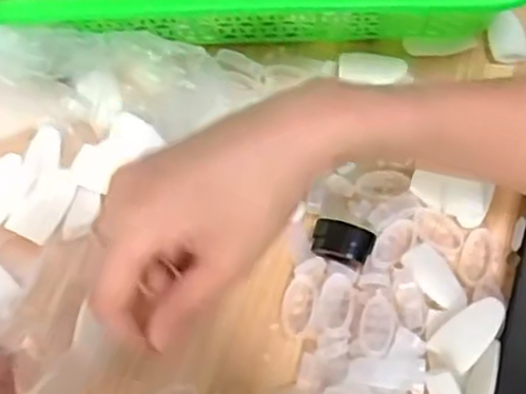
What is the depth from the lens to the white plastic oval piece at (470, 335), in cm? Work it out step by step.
Edge pixels: (491, 297), (433, 366)
Real size across the view: about 4.8 cm
Size in pixels = sqrt((491 - 433)^2 + (366 - 297)^2) = 90 px
Focal length: about 760 px
Depth = focal length * real size / size in pixels = 760 * 4.8 / 90 = 40.5 cm
